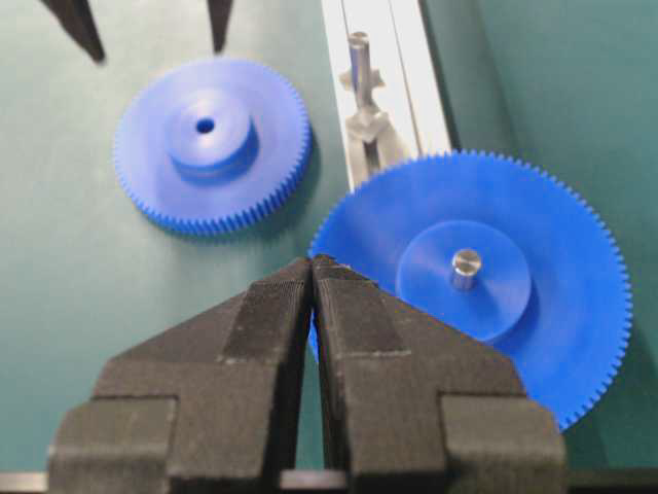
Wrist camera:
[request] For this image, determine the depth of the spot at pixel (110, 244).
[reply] about 394mm
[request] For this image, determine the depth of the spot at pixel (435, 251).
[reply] about 304mm
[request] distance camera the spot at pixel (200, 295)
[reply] about 374mm
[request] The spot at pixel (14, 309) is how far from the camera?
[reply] about 382mm
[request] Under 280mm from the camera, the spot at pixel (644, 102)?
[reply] nope
